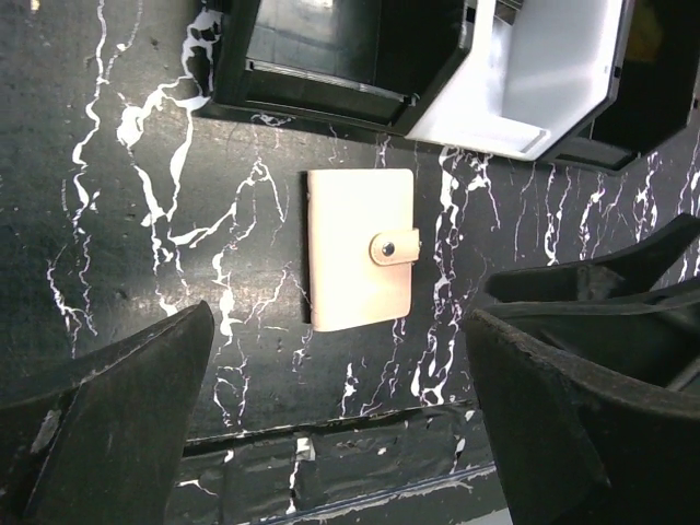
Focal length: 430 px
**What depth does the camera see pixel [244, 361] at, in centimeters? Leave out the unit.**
27.6

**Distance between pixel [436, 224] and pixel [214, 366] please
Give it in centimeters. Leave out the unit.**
19.1

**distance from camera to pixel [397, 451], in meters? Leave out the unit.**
0.358

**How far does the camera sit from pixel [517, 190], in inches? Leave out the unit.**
14.5

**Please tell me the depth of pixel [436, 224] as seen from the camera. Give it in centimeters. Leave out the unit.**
33.1

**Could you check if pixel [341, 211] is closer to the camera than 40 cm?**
Yes.

